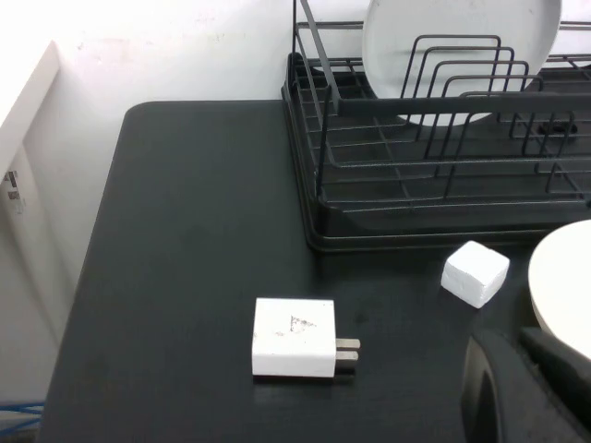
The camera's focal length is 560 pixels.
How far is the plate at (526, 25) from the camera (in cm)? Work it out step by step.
True size ~ 18.2 cm
Edge pixels: (362, 49), (549, 49)
Size in pixels = 549 - 362 = 187 px
Distance from the camera = focal length * true size / size in pixels = 560 * 18.2 / 187 = 54.5 cm
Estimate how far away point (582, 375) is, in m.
0.090
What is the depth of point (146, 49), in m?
0.644
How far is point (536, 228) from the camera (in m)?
0.480
